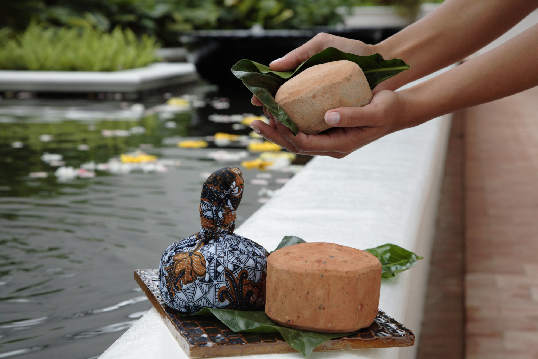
depth check: the green leaf at (275, 80) vs the mosaic tiled tray, which is farther
Use a full sentence. Answer: Between the green leaf at (275, 80) and the mosaic tiled tray, the greater distance from the camera belongs to the green leaf.
distance camera the patterned batik cloth
Use a full sentence. Answer: The patterned batik cloth has a depth from the camera of 812 mm.
How far from the camera would you say the dark planter is? Use a full sentence. Answer: The z-distance from the camera to the dark planter is 3583 mm.
If you measured from the camera, would the surface at (215, 305) or the surface at (469, 274) be closer? Use a full sentence. Answer: Of the surface at (215, 305) and the surface at (469, 274), the one in front from the camera's view is the surface at (215, 305).
What depth would a depth sensor at the camera report for the surface at (333, 75)? Use a full sentence. Answer: In camera coordinates, the surface at (333, 75) has a depth of 857 mm.
Work out how far the surface at (236, 179) is from the camera's viewpoint. Use a full sentence. Answer: The distance between the camera and the surface at (236, 179) comes out to 812 mm.
